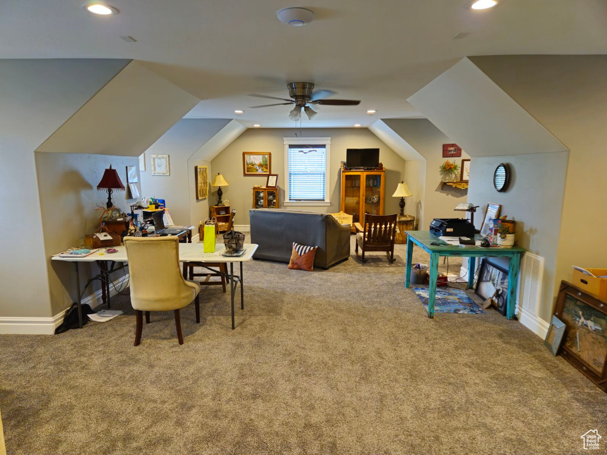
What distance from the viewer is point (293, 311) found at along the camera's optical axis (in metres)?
3.82

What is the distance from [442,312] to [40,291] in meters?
3.98

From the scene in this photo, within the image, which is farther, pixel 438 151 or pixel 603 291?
pixel 438 151

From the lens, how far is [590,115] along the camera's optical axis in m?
2.88

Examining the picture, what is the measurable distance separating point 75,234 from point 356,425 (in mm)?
3253

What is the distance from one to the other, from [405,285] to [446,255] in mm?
1129

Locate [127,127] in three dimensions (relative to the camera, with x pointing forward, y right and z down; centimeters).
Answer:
(381, -192, -109)

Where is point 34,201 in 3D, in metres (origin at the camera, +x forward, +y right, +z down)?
(3.10, -2.38, -0.23)

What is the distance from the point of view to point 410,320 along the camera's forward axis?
3590 millimetres

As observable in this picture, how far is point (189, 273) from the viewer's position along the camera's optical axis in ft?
14.2

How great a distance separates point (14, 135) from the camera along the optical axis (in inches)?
118

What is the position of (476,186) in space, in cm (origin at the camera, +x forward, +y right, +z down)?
(462, 228, -54)

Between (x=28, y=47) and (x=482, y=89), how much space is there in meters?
3.68

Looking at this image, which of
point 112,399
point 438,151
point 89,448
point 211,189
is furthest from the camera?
point 211,189

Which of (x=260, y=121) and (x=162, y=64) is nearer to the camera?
(x=162, y=64)

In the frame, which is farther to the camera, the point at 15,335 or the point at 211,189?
the point at 211,189

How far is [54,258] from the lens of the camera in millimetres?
3240

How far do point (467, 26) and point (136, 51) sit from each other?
240 centimetres

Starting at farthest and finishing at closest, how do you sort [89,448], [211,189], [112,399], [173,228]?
[211,189], [173,228], [112,399], [89,448]

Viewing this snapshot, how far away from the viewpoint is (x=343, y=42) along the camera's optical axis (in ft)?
8.48

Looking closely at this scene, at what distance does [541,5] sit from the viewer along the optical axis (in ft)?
6.30

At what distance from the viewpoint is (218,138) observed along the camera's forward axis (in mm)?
7043

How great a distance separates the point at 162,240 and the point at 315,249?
2770 millimetres
